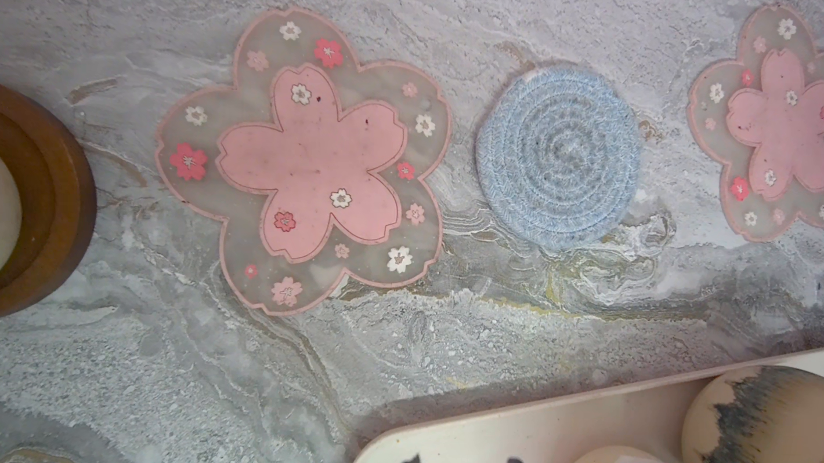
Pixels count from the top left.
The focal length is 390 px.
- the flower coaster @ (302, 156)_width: 138 mm.
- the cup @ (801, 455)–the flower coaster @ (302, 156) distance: 283 mm.
